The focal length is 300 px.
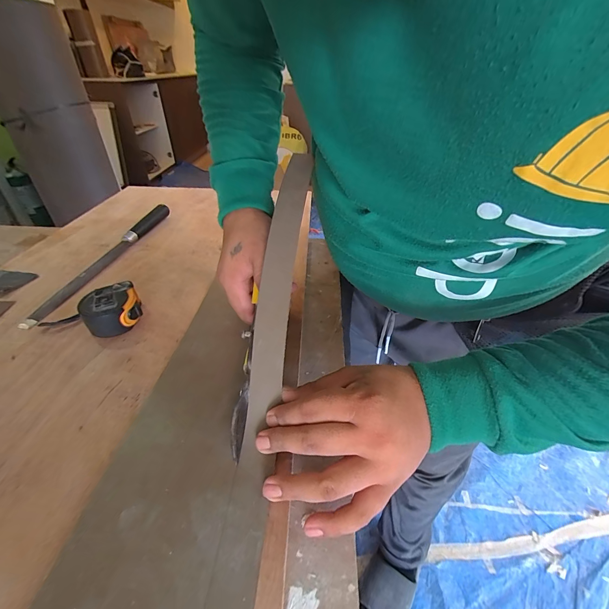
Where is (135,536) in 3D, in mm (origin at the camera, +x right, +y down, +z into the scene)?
(-111, 152, 198)

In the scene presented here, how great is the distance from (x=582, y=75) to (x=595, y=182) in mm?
48

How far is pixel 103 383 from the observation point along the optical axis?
0.30 m

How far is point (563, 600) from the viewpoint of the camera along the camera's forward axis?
2.462ft

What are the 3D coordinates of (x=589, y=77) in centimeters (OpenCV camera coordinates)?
(10.8, -8.6, 11.5)

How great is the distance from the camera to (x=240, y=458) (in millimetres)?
237

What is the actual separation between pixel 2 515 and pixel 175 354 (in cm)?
16.4

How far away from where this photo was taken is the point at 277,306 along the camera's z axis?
0.26 metres

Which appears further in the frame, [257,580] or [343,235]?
[343,235]

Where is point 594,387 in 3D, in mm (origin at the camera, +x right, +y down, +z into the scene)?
(192, 55, 201)

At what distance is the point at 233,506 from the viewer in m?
0.22

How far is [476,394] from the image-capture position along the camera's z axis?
0.23m

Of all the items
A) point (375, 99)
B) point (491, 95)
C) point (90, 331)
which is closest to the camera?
point (491, 95)

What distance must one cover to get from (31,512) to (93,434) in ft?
0.19

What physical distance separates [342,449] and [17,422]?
283 mm

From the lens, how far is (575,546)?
83.8 cm

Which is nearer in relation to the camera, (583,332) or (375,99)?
(375,99)

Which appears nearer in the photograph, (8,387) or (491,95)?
(491,95)

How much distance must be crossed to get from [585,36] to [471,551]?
1112 mm

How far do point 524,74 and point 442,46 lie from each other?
3.9cm

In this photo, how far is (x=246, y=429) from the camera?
0.25 m

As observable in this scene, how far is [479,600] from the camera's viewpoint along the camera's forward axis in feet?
2.46

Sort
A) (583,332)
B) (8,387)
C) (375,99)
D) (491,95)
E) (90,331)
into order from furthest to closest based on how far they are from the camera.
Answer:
1. (90,331)
2. (8,387)
3. (583,332)
4. (375,99)
5. (491,95)
